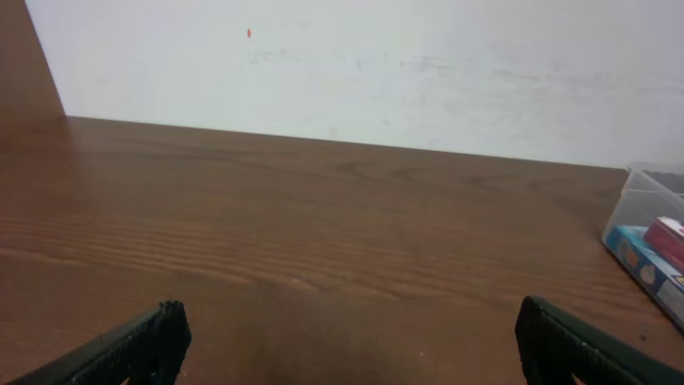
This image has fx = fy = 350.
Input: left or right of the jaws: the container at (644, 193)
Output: right
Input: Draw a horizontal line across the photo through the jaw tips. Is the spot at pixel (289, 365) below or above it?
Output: below
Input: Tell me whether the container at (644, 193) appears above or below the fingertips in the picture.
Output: above
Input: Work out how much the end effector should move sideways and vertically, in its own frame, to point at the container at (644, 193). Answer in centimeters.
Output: 30.7 cm right, then 8.3 cm down
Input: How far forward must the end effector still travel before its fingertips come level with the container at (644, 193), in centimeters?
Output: 24.6 cm
